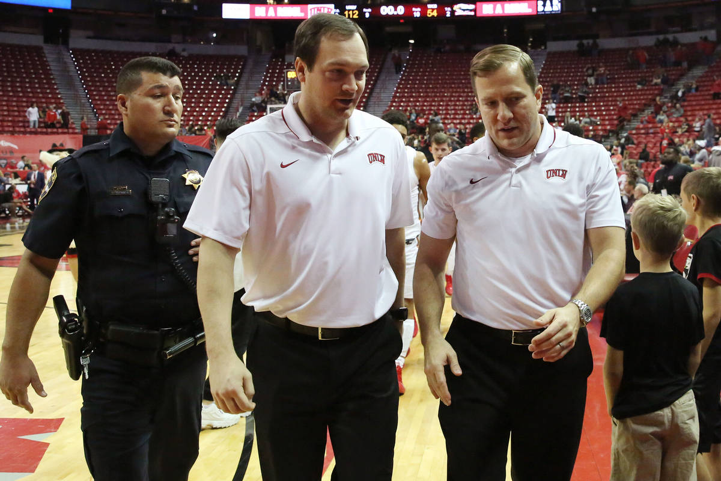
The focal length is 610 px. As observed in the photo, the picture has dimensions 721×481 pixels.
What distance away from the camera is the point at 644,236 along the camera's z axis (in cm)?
229

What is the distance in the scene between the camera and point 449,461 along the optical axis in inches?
77.4

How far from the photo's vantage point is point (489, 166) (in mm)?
1962

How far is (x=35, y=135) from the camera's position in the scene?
1692 centimetres

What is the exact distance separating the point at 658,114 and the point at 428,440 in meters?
21.2

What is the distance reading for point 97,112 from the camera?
24.4 meters

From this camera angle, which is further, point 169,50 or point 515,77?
point 169,50

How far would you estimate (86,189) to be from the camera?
7.31ft

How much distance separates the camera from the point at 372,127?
2.03 meters

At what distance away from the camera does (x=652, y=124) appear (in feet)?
68.1

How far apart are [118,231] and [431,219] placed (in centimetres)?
116

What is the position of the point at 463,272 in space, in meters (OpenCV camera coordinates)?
(0.34, 0.11, 2.03)

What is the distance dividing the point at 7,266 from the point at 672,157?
10.2 m

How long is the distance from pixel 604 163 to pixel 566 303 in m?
0.47

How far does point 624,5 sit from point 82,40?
24.2 m

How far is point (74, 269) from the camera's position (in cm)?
348

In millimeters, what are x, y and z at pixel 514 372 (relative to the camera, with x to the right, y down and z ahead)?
(483, 414, 1898)

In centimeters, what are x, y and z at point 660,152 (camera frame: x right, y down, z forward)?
(795, -233, 1603)

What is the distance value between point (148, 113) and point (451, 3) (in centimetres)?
2808

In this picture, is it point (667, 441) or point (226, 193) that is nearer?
point (226, 193)

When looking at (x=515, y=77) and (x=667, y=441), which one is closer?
(x=515, y=77)

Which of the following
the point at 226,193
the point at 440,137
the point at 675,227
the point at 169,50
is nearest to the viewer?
the point at 226,193

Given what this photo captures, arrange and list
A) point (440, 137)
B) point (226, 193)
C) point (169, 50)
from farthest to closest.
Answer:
1. point (169, 50)
2. point (440, 137)
3. point (226, 193)
